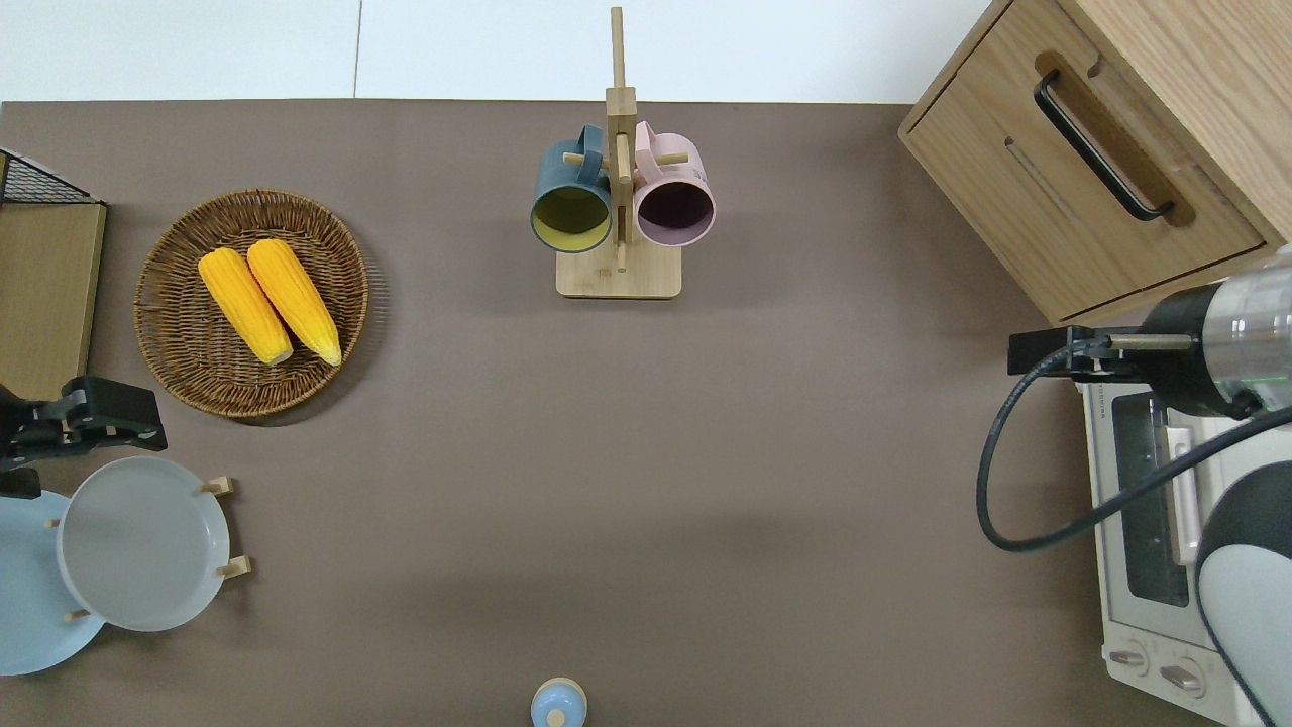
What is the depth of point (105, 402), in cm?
43.9
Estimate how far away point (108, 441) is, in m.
0.469
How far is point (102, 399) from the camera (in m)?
0.438
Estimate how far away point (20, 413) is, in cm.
41.1
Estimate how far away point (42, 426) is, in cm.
42.4
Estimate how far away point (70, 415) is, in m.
0.434
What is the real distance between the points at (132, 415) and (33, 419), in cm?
4.9
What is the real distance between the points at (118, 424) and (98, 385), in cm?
3.0
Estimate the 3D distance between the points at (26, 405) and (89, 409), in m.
0.031
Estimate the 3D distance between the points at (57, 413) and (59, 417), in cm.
0.5
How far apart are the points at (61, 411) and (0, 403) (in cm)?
3.0
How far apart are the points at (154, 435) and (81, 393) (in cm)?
8.1
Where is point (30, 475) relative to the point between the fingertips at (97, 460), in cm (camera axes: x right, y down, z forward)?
-4.2, 0.9, -0.9
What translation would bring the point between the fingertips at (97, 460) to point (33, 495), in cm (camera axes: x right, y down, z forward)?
-3.6, 2.3, -1.3
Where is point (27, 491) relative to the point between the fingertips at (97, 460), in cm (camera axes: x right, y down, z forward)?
-3.6, 1.9, -1.7
